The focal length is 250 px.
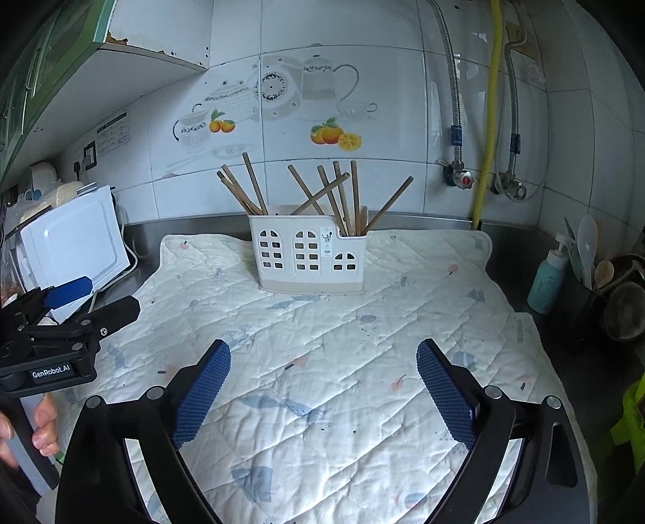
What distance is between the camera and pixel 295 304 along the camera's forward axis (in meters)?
0.409

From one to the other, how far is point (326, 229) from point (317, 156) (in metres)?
0.182

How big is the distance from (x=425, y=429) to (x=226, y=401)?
8.63 inches

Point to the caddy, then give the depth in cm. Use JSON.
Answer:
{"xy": [308, 257], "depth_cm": 40.5}

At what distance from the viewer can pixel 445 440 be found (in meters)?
0.186

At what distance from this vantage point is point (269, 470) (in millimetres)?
174

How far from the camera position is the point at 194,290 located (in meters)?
0.450

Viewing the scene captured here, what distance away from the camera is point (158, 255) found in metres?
0.597

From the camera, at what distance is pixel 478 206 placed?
0.435 meters

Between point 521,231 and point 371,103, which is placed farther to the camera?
point 521,231

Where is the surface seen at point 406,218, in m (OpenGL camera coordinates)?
(0.171, 0.113, -0.473)

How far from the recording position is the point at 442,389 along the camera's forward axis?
0.084m

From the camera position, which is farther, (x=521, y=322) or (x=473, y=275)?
(x=473, y=275)

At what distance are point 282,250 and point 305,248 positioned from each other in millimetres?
39

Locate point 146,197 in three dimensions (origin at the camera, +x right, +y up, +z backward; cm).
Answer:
(-48.1, 21.0, -53.2)

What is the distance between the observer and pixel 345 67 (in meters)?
0.352

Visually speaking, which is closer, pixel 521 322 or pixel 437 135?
pixel 521 322

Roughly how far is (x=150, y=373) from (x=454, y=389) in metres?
0.355
